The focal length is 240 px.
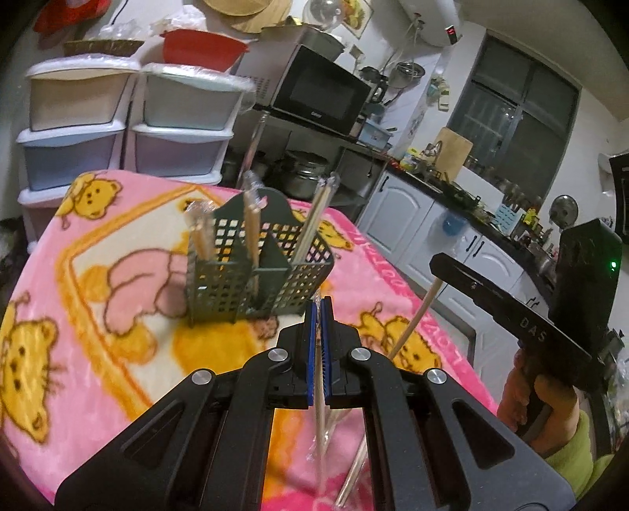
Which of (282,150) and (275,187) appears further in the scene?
(282,150)

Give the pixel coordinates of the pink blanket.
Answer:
(98, 315)

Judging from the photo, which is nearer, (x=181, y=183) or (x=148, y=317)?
(x=148, y=317)

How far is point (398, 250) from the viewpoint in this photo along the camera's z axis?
1.741m

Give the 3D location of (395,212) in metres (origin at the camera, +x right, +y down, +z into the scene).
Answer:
(0.588, -0.274, 1.680)

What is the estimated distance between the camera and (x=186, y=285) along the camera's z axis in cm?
29.6

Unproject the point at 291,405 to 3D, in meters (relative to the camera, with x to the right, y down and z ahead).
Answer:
(-0.007, 0.048, 0.063)

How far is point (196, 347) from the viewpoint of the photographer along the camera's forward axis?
9.70 inches

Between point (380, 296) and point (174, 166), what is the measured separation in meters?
0.679

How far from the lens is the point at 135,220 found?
364 mm

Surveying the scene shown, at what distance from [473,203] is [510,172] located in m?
0.772

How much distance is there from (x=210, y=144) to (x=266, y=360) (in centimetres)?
76.9

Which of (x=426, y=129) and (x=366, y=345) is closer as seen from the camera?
(x=366, y=345)

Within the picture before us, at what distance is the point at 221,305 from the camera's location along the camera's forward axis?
0.902ft

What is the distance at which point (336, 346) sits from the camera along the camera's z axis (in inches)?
3.23

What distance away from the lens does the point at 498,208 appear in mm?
1622

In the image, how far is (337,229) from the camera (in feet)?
2.286

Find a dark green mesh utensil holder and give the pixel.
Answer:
(256, 271)

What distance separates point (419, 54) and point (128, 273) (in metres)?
2.375
